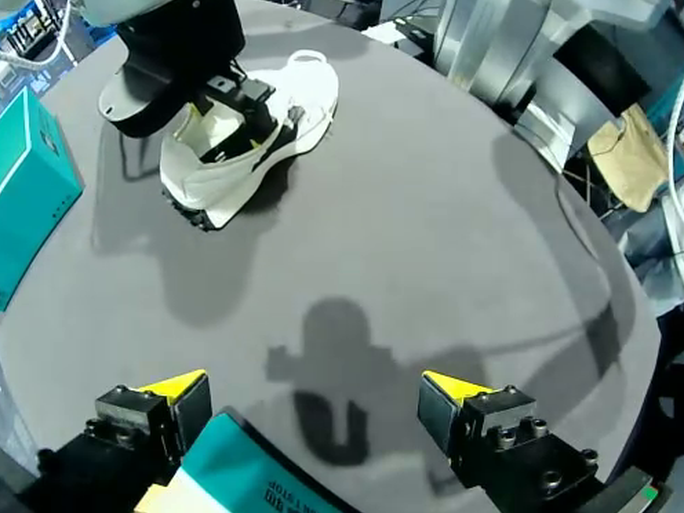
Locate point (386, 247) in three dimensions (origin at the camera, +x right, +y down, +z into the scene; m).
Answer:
(0.052, -0.011, 0.334)

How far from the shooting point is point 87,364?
253mm

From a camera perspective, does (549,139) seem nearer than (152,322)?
No

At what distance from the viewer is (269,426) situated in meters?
0.262

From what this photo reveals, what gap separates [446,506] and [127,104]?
497 mm

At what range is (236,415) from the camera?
26.2cm

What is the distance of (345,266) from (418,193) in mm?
137

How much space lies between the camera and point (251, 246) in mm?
322

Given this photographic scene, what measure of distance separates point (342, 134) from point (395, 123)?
84 millimetres

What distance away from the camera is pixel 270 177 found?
1.154ft

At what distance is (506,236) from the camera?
354 mm

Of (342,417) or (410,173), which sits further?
(410,173)

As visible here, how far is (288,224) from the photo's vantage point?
1.094 ft

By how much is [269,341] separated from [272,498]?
162mm

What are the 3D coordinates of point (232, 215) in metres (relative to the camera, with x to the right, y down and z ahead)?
(-0.128, -0.049, 0.324)

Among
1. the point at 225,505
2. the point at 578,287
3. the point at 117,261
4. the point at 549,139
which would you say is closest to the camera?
the point at 225,505

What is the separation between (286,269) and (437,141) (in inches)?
11.27

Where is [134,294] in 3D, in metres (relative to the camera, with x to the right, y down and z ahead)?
(-0.254, 0.043, 0.290)

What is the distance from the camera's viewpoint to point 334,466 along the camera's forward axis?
0.828ft

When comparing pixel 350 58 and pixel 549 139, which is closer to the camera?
pixel 350 58

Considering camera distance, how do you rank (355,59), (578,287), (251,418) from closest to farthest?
(251,418), (578,287), (355,59)

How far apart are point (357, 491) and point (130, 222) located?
439 mm

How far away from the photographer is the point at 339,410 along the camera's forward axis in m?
0.274
